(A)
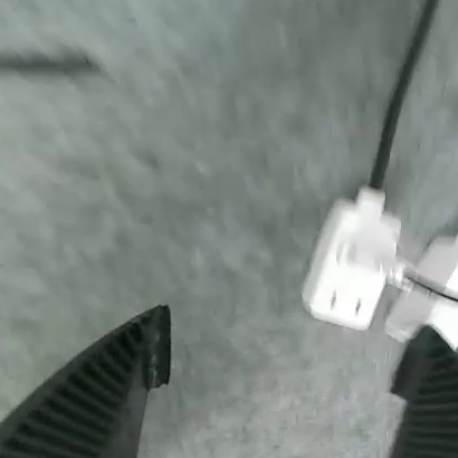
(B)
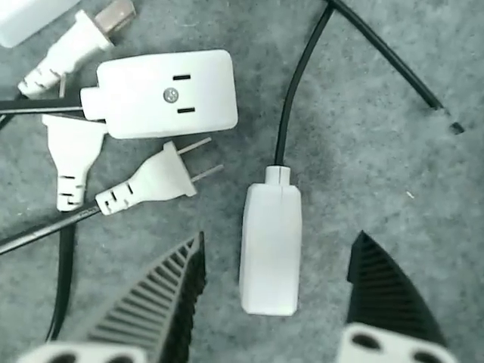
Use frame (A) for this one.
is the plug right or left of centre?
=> Right.
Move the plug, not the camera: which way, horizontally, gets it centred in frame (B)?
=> Right.
